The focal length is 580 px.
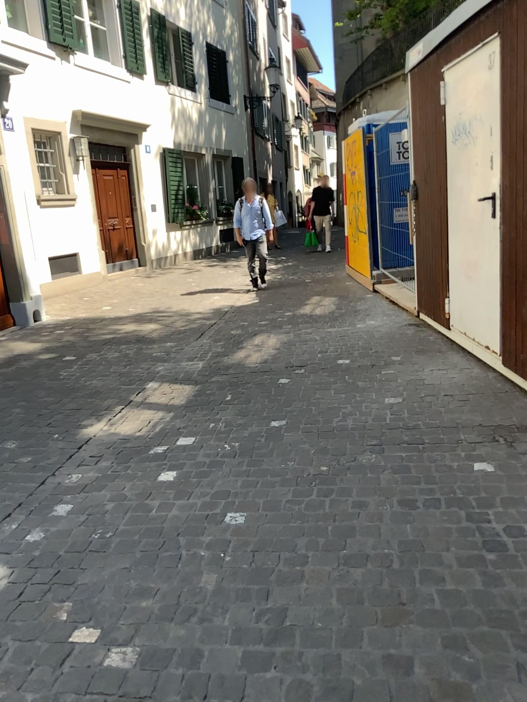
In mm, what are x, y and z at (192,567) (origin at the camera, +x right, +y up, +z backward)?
(-283, -855, -2260)

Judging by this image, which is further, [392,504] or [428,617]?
[392,504]

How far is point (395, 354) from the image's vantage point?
4844 mm

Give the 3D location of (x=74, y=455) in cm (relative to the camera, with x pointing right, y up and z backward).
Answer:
(-113, -63, -344)

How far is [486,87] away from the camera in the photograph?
367cm

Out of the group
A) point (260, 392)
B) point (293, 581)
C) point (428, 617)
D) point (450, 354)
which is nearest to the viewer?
point (428, 617)

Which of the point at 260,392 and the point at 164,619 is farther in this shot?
the point at 260,392

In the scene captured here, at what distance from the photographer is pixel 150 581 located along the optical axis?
7.23ft

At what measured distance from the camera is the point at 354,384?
165 inches

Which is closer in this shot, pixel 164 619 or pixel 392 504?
pixel 164 619

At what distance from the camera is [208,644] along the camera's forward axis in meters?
1.86

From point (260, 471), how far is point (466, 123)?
284cm

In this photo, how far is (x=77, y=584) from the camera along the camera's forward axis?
7.33ft

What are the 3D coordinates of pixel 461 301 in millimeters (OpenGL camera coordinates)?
(1478, 356, -4352)

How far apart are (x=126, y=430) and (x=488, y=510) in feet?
7.46

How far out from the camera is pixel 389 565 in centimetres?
215

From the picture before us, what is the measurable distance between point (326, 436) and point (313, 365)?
4.87 ft

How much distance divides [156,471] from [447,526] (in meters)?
1.53

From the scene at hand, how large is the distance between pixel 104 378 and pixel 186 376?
72cm

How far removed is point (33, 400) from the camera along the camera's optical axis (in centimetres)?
448

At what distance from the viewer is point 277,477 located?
2.92m

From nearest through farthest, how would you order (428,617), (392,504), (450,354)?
(428,617) < (392,504) < (450,354)

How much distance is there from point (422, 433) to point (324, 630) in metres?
1.61
